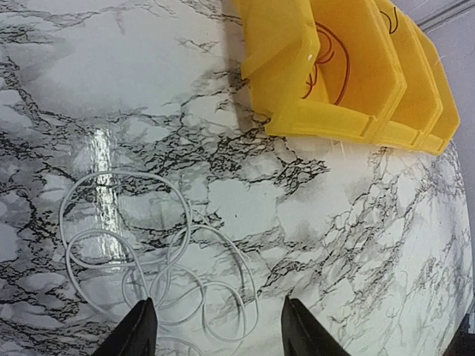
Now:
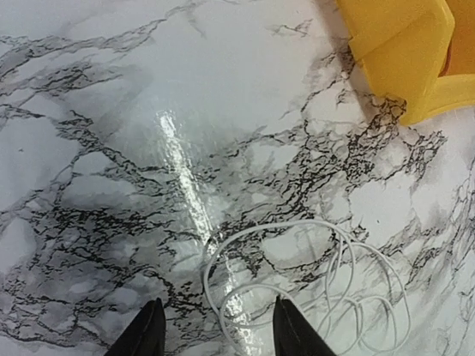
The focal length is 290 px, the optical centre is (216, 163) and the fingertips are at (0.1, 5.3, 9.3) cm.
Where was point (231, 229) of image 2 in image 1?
[95, 177]
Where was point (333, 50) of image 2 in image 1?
[227, 68]
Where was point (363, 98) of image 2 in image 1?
[244, 111]
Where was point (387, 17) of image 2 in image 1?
[271, 43]
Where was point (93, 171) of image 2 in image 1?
[7, 103]
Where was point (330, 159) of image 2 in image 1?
[197, 149]
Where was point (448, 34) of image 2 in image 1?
[308, 57]
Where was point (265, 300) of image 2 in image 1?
[111, 250]
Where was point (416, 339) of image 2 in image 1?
[274, 348]
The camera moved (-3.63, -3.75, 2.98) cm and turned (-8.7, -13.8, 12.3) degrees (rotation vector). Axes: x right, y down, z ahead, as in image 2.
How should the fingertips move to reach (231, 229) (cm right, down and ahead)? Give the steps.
In image 1: (95, 177)
Lens distortion: small
Without the rotation = (95, 177) rotated by (8.7, 13.8, -12.3) degrees = (171, 150)
Disparity in y = 150 - 229 = -79 px
Pixels from centre = 150 - 163 = -13 px
Depth = (focal length · move down - pixels from centre · move ahead) / disparity = (290 · (-3.75) - (-13) · 2.98) / (-79) = (-1087.5 - (-38.74)) / (-79) = -1048.76 / (-79) = 13.3 cm
Right of the camera = (x - centre x) · depth / focal length = (231 - 216) · 13.3 / 290 = 0.7 cm
Down from the camera = (y - centre y) · depth / focal length = (229 - 163) · 13.3 / 290 = 3.0 cm
From the fingertips = (right, down, depth) - fingertips = (0.7, 3.0, 13.3) - (0.1, 5.3, 9.3) = (0.6, -2.3, 4.0) cm
Is that point where the fingertips would close? no
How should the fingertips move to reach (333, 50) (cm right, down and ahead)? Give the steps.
In image 1: (227, 68)
Lens distortion: too large to triangulate
Depth ≈ 16.8 cm
Right of the camera ≈ 7.6 cm
Down from the camera ≈ -7.4 cm
From the fingertips = (right, down, depth) - fingertips = (7.6, -7.4, 16.8) - (0.1, 5.3, 9.3) = (7.5, -12.7, 7.5) cm
Is that point where the fingertips would close? no
